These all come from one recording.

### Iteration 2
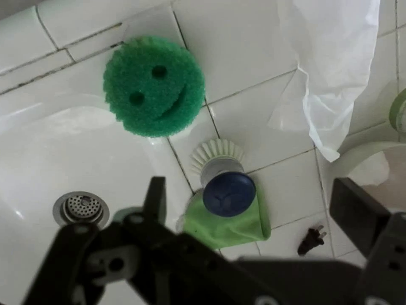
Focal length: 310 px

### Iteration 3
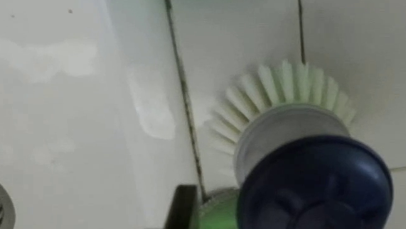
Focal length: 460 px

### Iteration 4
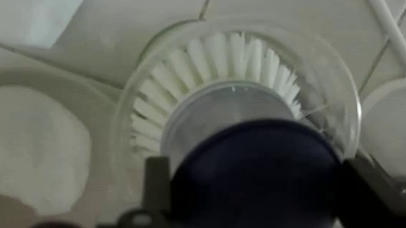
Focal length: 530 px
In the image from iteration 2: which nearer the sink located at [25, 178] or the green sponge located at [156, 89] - The green sponge
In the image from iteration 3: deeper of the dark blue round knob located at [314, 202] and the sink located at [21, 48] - The sink
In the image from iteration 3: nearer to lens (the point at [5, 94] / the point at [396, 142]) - The point at [396, 142]
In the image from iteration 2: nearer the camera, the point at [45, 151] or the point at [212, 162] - The point at [212, 162]
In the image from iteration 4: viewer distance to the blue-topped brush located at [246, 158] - 0.151 m
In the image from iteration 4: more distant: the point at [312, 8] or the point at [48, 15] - The point at [312, 8]
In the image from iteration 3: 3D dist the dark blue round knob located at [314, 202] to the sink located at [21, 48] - 0.333 m
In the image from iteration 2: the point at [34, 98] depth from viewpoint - 0.323 m
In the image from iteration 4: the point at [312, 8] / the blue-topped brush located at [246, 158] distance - 0.175 m
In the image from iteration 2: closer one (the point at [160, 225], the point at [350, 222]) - The point at [160, 225]
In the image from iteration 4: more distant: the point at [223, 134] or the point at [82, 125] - The point at [82, 125]
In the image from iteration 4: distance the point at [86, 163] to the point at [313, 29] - 0.148 m
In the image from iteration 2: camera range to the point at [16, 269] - 0.600 m
